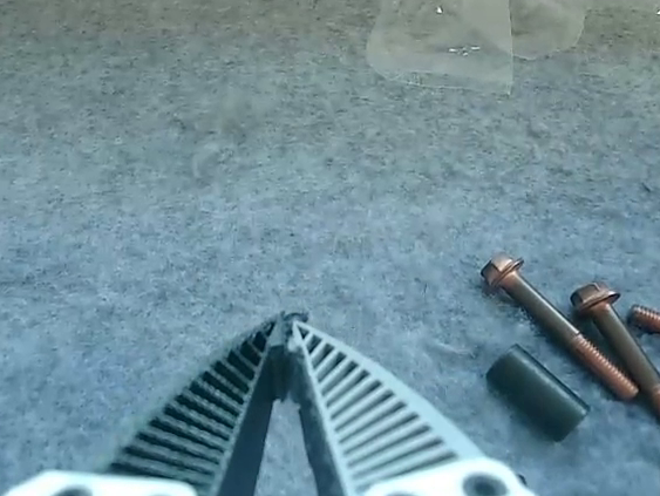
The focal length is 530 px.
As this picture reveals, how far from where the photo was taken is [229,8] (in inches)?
14.90

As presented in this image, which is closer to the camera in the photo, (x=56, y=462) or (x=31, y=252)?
(x=56, y=462)

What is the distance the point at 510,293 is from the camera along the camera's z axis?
0.234 meters

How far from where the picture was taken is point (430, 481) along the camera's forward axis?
0.073 m

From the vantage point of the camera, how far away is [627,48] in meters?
0.355

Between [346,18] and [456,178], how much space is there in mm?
164

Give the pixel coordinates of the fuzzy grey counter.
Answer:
(118, 140)

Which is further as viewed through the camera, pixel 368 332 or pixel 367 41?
pixel 367 41

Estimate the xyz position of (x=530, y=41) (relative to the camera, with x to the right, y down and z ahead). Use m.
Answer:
(0.134, -0.138, 0.357)

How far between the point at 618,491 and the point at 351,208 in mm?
160

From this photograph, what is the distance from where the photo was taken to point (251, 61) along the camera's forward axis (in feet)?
1.120

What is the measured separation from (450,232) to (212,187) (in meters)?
0.123

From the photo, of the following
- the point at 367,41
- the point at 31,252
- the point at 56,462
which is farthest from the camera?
the point at 367,41

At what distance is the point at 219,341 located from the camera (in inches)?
8.69

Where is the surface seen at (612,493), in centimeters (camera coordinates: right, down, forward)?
(10.1, 8.8, 19.2)

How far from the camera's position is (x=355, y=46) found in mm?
352

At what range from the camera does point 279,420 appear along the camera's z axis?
0.663 ft

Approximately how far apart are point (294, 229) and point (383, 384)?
0.165 m
